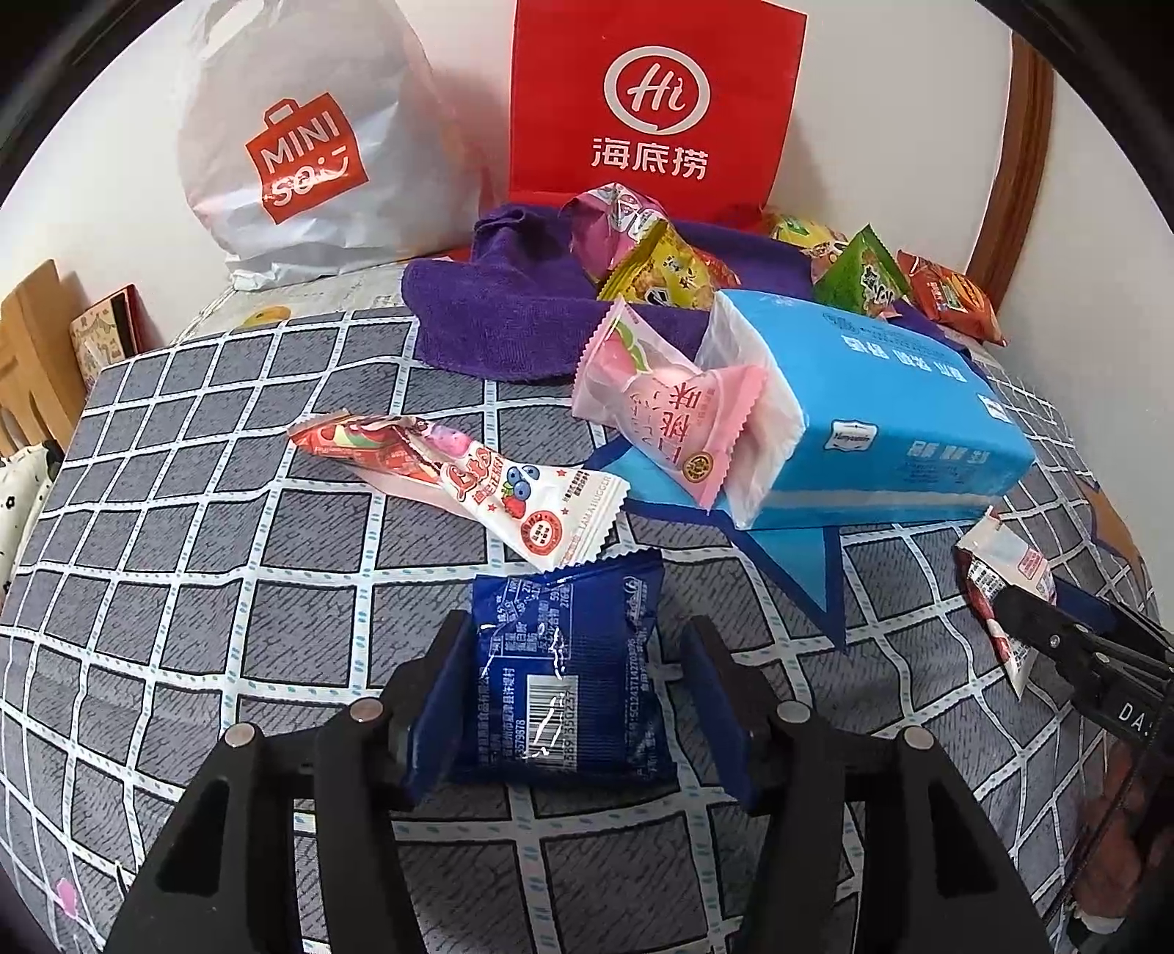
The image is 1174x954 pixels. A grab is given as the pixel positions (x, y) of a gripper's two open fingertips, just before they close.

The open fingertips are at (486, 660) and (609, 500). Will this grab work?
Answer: No

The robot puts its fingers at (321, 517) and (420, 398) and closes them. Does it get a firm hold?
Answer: Yes

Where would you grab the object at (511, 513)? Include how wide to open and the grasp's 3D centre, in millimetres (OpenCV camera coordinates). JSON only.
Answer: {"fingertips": [[372, 529], [487, 407]], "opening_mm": 69, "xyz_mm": [-50, -17, 151]}

